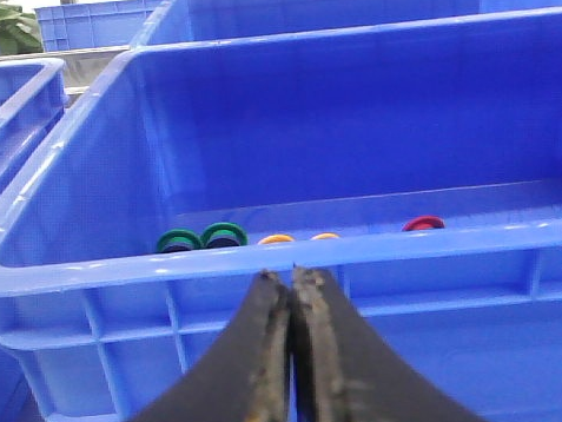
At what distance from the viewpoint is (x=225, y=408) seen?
0.07 meters

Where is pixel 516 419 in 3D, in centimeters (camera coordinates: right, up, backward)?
(10.1, -8.9, -25.5)

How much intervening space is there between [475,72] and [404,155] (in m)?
0.09

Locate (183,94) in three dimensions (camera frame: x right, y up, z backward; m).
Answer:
(-0.082, 0.098, -0.485)

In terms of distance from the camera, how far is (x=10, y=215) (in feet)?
0.81

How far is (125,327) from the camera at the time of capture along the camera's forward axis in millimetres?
219

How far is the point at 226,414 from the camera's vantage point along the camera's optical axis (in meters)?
0.07

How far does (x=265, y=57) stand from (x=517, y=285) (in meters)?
0.32

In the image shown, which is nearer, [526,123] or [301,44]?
[301,44]

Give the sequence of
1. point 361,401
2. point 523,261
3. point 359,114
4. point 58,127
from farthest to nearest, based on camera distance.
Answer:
point 359,114 → point 58,127 → point 523,261 → point 361,401

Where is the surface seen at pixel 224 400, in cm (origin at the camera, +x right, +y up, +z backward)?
(-0.7, -2.2, -7.0)

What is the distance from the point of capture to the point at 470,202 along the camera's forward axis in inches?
20.60

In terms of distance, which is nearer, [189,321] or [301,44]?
[189,321]

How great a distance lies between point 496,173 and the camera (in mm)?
537

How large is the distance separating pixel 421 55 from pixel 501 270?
12.09 inches

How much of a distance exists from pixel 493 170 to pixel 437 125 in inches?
2.88

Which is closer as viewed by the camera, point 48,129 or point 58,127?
point 58,127

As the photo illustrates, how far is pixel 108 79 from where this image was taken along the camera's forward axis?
0.40 metres

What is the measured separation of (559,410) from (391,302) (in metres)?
0.10

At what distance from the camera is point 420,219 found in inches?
17.70

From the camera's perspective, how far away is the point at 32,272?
0.684 feet

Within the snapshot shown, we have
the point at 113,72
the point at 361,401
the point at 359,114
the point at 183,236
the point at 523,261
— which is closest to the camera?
the point at 361,401

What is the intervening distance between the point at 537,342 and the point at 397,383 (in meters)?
0.18
